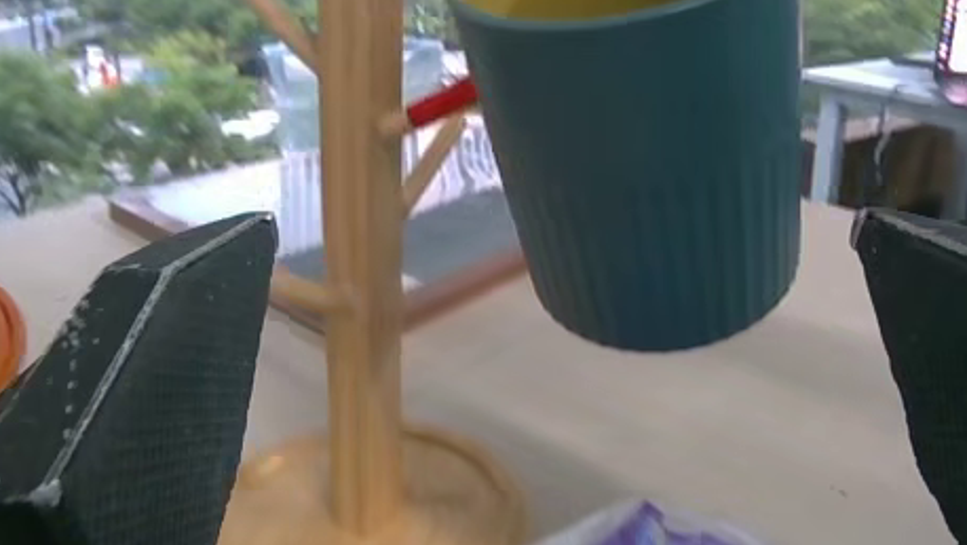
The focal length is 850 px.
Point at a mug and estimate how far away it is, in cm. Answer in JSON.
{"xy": [630, 32], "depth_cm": 17.3}
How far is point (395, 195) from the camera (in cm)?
28.9
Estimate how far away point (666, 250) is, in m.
0.205
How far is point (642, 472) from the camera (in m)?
0.373
